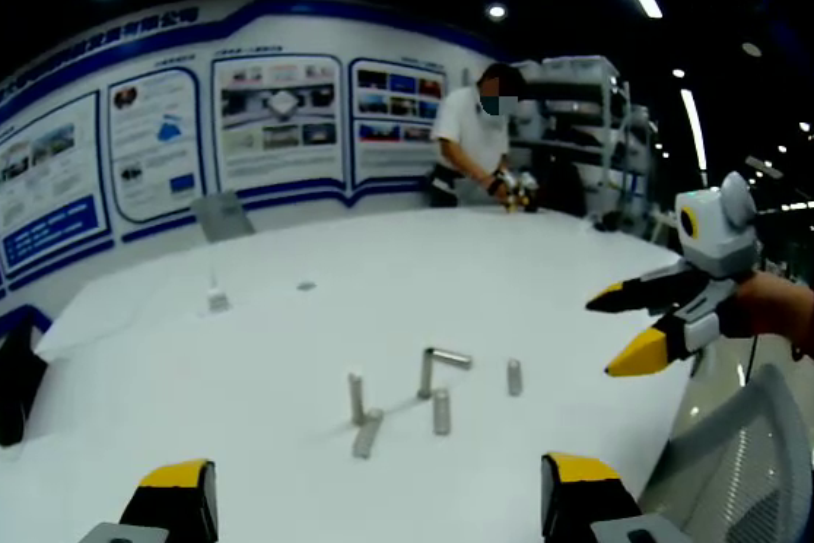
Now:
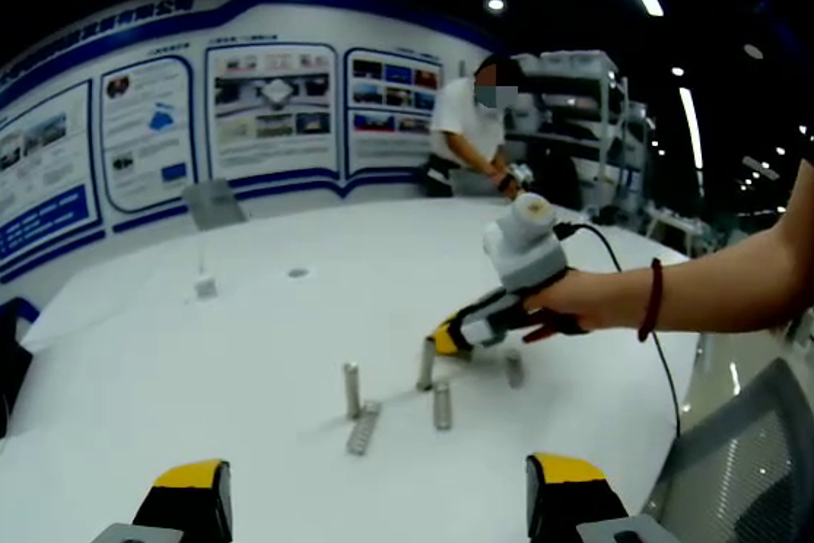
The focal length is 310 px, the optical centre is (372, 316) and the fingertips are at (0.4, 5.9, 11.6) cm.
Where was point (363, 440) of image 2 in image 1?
[368, 444]
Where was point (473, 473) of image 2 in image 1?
[470, 474]
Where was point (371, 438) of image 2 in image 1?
[375, 443]
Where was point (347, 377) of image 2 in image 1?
[352, 386]
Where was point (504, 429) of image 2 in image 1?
[503, 434]
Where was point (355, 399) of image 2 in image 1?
[359, 406]
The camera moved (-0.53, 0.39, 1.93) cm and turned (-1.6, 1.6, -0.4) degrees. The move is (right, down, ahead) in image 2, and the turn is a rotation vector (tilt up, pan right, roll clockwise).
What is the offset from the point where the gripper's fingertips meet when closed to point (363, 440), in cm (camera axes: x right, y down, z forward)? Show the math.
Same point in image 1: (368, 444)
Lens distortion: small
With the camera's turn undone = (368, 444) rotated by (1.6, -1.6, 0.4) degrees = (359, 434)
Disparity in y = 434 - 440 = -6 px, too small to triangulate
Estimated depth ≈ 24.5 cm
Right of the camera ≈ -0.7 cm
Down from the camera ≈ 10.3 cm
From the fingertips = (right, down, depth) - fingertips = (-0.7, 10.3, 24.5) - (0.4, 5.9, 11.6) = (-1.1, 4.4, 12.9) cm
Between the fingers? no
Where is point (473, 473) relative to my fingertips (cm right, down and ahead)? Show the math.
Same point in image 1: (470, 474)
Lens distortion: large, but it has little effect on this depth
With the camera's turn undone = (470, 474) rotated by (1.6, -1.6, 0.4) degrees = (458, 463)
Disparity in x = 458 - 473 = -15 px
Pixels from centre = 458 - 372 = 86 px
Depth = (focal length · move right - pixels from centre · move ahead) / disparity = (310 · (-0.53) - 86 · 1.93) / (-15) = (-164.3 - 165.98) / (-15) = -330.28 / (-15) = 22.0 cm
Right of the camera ≈ 8.2 cm
Down from the camera ≈ 12.8 cm
From the fingertips = (right, down, depth) - fingertips = (8.2, 12.8, 22.0) - (0.4, 5.9, 11.6) = (7.8, 6.9, 10.4) cm
Between the fingers? no
